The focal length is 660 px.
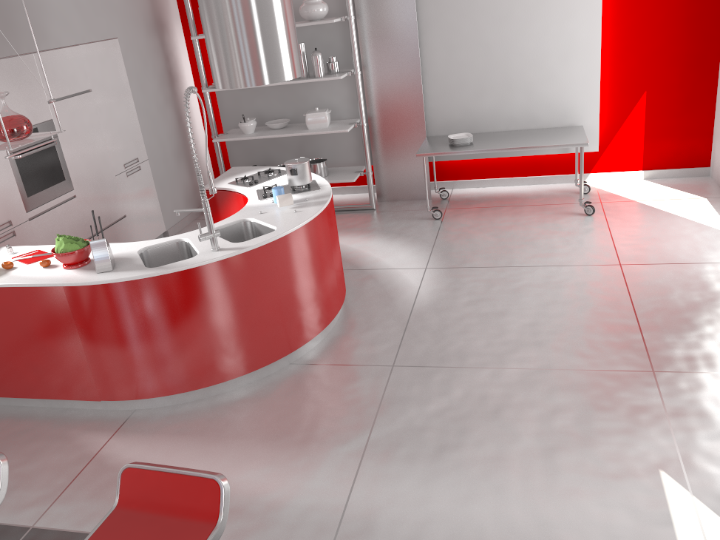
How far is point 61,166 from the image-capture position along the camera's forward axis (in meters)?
5.40

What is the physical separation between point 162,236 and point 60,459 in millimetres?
3632

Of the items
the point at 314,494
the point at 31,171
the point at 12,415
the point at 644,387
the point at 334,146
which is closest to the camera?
the point at 314,494

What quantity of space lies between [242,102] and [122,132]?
58.5 inches

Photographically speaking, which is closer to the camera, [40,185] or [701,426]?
[701,426]

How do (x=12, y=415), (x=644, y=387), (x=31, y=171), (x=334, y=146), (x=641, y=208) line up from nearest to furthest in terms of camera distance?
(x=644, y=387) < (x=12, y=415) < (x=31, y=171) < (x=641, y=208) < (x=334, y=146)

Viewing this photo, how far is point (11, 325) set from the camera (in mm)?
3863

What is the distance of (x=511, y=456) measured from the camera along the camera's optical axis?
126 inches

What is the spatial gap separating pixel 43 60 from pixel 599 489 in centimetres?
501

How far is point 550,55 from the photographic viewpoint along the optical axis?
6.30 m

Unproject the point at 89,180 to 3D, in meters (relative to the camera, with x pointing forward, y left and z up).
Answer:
(5.72, 2.37, 0.79)

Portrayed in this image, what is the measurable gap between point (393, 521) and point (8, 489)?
2066mm

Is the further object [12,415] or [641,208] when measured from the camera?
[641,208]

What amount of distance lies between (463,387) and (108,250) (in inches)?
86.0

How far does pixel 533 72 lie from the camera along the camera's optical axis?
6.40m

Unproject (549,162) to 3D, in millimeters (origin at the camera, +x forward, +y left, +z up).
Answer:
(7015, -2024, 1148)

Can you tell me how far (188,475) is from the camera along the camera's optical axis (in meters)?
2.05

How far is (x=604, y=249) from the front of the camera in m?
5.33

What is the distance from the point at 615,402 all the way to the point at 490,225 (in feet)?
9.42

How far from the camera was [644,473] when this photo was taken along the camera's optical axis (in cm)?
300

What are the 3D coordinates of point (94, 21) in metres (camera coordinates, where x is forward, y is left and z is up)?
(5.84, 2.37, 2.22)

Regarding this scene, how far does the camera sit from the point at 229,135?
694cm

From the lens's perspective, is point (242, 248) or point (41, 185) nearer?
point (242, 248)
